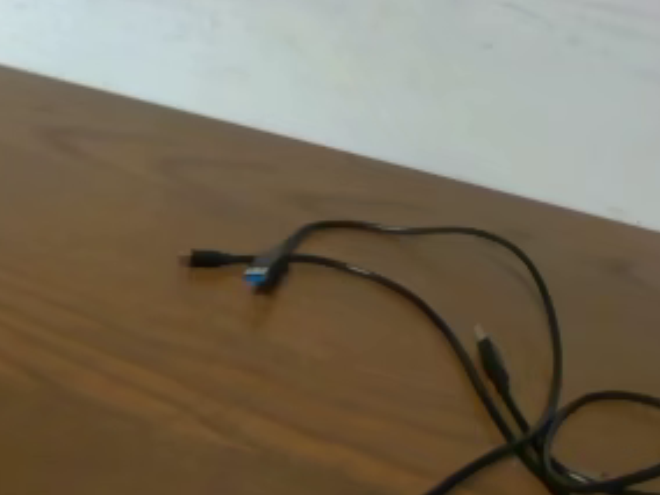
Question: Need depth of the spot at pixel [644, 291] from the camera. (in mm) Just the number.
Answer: 497

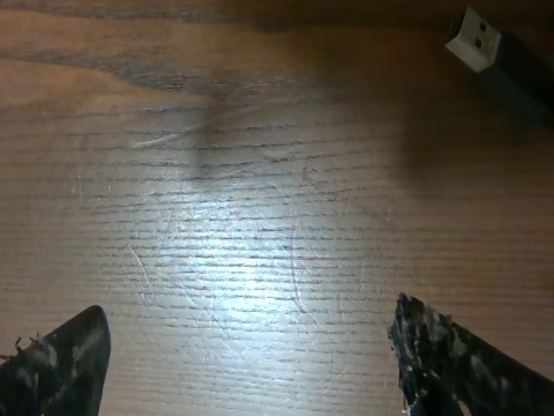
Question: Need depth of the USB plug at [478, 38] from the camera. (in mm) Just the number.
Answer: 97

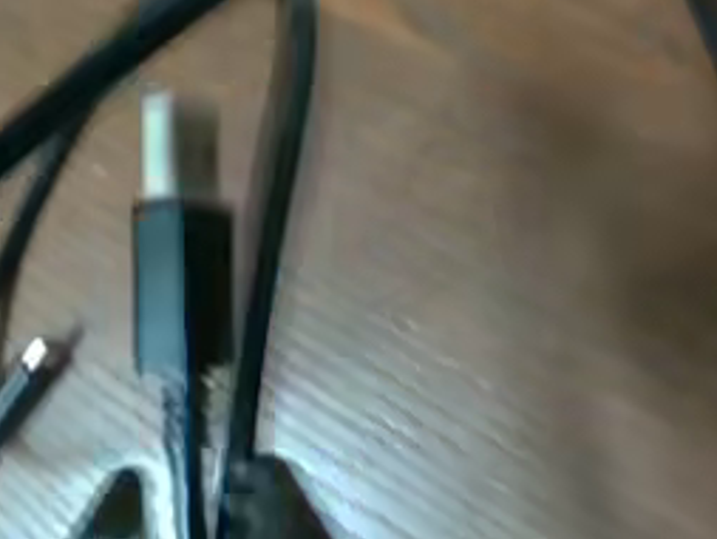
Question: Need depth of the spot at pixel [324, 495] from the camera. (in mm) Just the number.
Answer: 182

